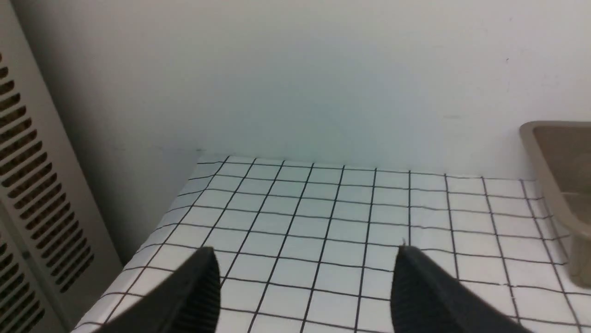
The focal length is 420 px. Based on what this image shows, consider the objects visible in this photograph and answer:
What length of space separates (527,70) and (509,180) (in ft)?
0.51

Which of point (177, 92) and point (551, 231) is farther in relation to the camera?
point (177, 92)

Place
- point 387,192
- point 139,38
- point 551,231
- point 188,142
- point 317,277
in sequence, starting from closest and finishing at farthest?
point 317,277 → point 551,231 → point 387,192 → point 139,38 → point 188,142

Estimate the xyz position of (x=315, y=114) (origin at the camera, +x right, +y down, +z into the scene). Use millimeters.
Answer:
(27, -83, 603)

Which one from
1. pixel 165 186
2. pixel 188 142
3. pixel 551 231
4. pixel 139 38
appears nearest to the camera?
pixel 551 231

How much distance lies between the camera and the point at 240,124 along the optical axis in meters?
0.65

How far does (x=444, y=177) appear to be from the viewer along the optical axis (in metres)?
0.59

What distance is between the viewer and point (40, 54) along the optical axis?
2.218 ft

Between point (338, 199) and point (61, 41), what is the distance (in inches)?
19.45

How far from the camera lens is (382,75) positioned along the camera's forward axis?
21.59 inches

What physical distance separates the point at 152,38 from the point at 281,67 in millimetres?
198

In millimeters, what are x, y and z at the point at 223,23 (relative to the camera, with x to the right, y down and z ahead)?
(-100, -201, 569)

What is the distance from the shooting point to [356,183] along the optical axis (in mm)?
594

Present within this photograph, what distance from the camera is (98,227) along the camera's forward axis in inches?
26.13

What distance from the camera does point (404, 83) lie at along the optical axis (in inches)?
21.50

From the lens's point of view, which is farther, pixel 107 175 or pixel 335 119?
pixel 107 175

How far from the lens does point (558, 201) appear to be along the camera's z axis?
1.258 feet

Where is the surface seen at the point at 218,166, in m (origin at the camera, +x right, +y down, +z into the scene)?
(-0.124, -0.009, 0.657)

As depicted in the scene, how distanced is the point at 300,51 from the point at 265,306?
1.091 ft

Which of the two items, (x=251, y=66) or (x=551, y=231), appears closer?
(x=551, y=231)

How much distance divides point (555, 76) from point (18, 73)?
0.66 m

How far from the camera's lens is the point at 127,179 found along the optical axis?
2.545 feet

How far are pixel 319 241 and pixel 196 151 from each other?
1.010 ft
